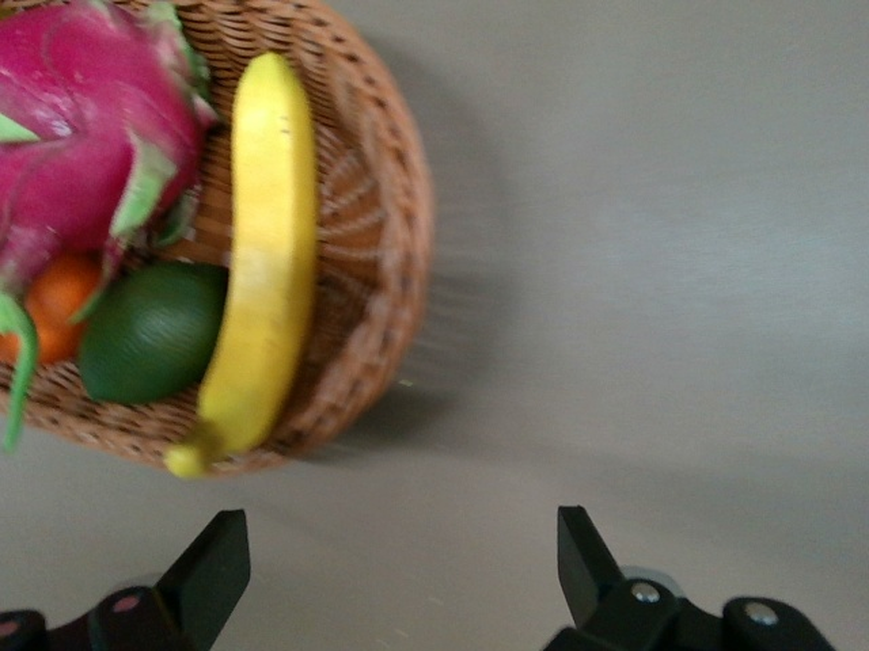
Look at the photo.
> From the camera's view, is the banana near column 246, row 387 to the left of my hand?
yep
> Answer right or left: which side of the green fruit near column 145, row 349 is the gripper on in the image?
right
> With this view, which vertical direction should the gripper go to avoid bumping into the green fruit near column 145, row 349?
down
